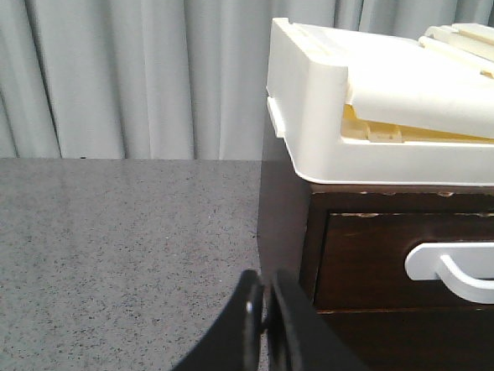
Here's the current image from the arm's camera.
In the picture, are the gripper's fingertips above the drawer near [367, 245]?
No.

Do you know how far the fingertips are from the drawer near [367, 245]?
~16.5cm.

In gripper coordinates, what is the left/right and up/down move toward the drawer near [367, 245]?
6.6cm to the right, then 6.0cm down.

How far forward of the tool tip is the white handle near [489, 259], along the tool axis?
~14.1cm.

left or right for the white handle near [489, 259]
Right.

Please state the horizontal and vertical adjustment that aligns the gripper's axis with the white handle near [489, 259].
14.8cm to the right, then 7.3cm down.

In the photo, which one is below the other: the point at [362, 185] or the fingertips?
The fingertips.

